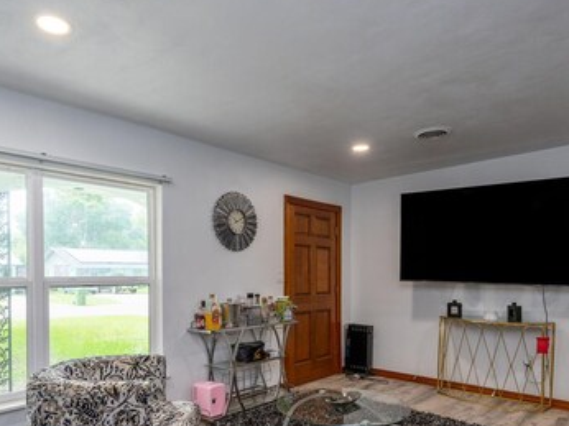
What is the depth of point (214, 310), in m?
3.770
